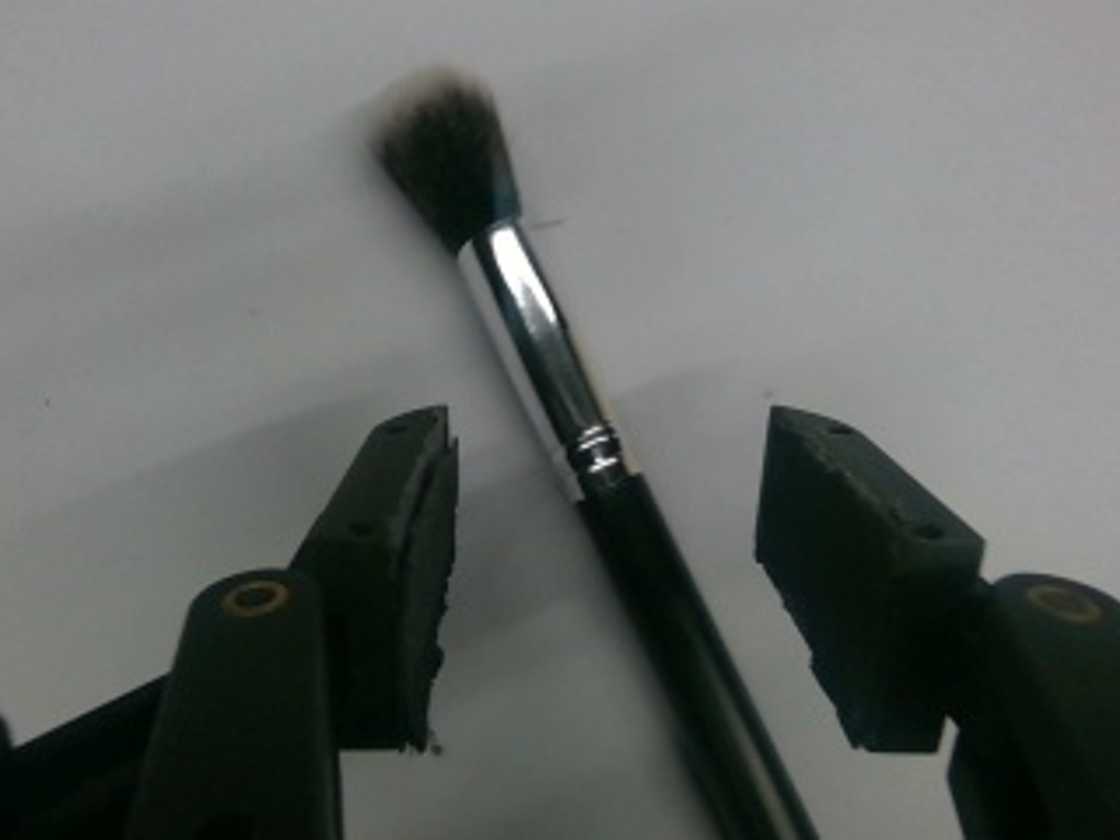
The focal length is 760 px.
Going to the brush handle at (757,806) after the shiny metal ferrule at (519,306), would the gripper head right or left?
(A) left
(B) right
(B) right
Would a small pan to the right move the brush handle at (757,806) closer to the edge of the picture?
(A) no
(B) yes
(A) no
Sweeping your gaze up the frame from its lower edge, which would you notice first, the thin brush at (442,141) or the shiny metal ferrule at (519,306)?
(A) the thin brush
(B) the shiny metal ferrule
(B) the shiny metal ferrule
